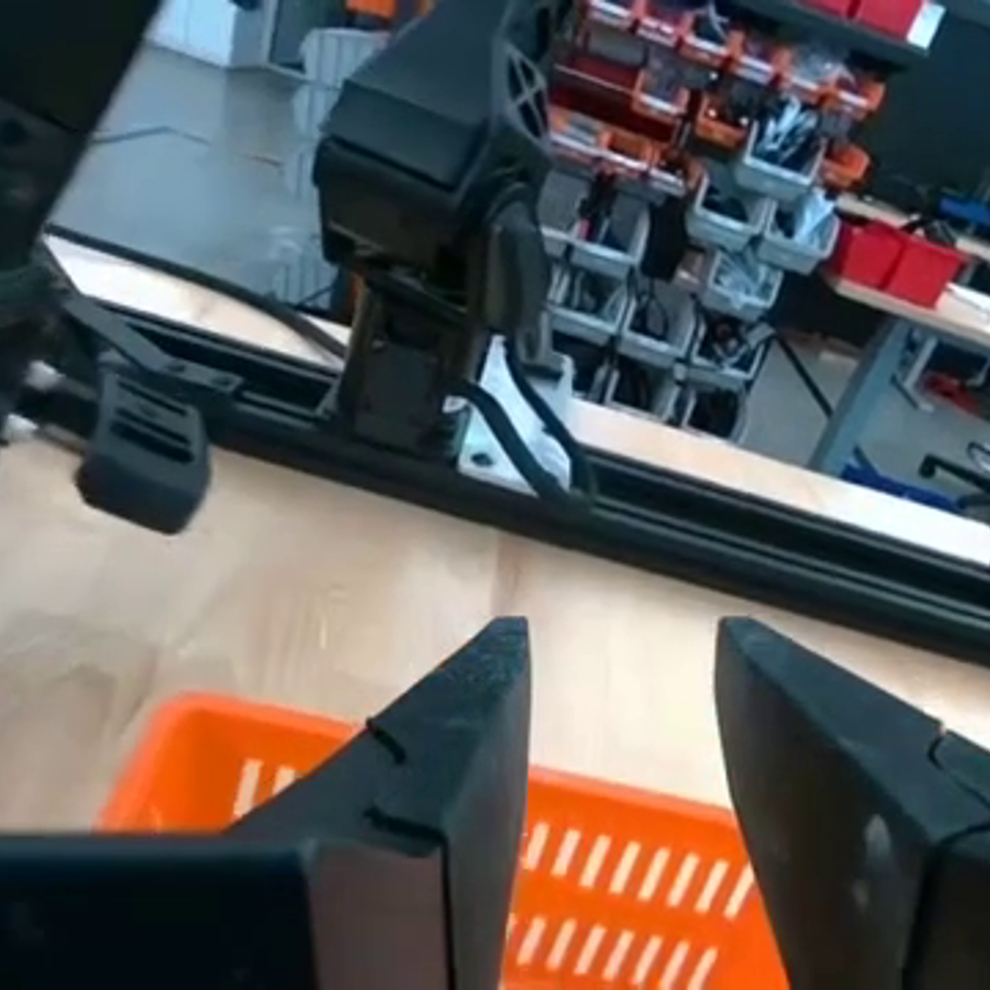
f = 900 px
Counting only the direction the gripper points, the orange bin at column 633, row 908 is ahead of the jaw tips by 6.0 cm.
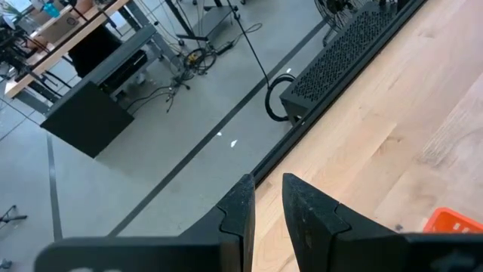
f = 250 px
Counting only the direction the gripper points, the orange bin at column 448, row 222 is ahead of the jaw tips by 10.8 cm.
